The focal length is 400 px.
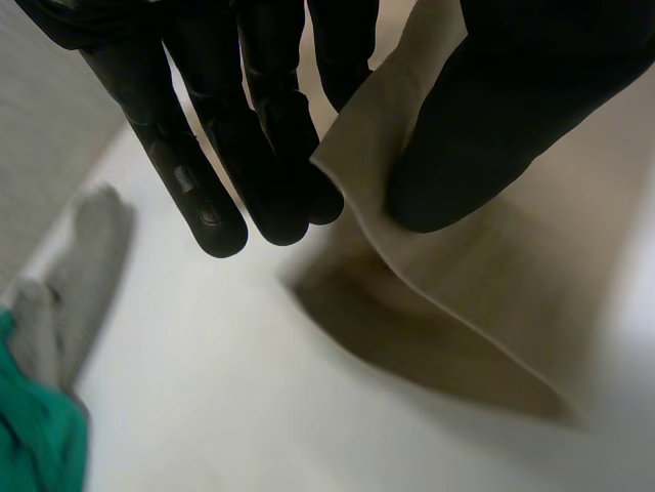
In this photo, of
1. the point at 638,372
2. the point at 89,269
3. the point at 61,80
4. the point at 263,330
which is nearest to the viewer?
the point at 638,372

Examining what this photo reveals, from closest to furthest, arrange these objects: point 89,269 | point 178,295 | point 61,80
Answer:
point 178,295 < point 89,269 < point 61,80

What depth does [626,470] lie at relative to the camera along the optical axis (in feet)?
0.402

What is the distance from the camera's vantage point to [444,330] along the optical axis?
180 mm

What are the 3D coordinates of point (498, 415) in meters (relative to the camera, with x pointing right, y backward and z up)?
(0.064, -0.151, -0.063)

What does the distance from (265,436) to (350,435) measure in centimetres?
5.2

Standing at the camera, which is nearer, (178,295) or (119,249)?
(178,295)

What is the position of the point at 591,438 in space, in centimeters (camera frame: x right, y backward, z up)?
(8.7, -13.2, -6.2)

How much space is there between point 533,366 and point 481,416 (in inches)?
1.09

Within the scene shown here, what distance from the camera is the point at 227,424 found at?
0.225 m

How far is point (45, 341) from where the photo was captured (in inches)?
14.19

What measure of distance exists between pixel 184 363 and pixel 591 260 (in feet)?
0.801

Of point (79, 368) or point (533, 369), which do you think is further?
point (79, 368)

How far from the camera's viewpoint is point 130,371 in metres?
0.306

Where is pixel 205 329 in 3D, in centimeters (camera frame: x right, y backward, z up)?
(-8.5, -27.8, -5.5)

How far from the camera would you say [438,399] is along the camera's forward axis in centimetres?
16.6

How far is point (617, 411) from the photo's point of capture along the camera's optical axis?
0.131 metres

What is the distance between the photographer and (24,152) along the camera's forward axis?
1.948ft

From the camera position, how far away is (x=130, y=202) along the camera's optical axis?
0.472m

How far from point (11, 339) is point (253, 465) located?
315mm

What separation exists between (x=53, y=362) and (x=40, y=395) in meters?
0.048

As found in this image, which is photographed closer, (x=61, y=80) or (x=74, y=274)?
(x=74, y=274)

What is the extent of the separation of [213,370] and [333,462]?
10.7 centimetres
